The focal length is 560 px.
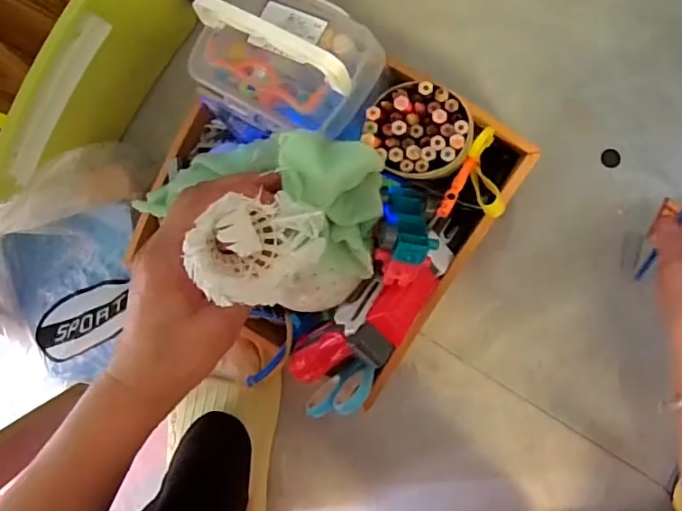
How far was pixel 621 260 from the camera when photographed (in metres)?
0.42

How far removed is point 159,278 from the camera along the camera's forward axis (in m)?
0.27

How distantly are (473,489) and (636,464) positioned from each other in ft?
0.53

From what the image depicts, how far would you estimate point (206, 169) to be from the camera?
1.094 ft

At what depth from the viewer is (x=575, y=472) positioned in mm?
450

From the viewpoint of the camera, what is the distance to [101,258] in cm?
45.4

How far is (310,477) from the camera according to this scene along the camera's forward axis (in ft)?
1.68

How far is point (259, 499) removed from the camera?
19.37 inches

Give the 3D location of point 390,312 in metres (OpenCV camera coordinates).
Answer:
(0.030, 0.035, 0.334)

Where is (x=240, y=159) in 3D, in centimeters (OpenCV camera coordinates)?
(-6.1, -5.8, 32.5)

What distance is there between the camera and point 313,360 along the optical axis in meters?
0.37

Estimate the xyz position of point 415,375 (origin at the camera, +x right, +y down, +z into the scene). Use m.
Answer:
(0.064, 0.104, 0.467)

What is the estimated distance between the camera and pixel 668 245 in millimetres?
323
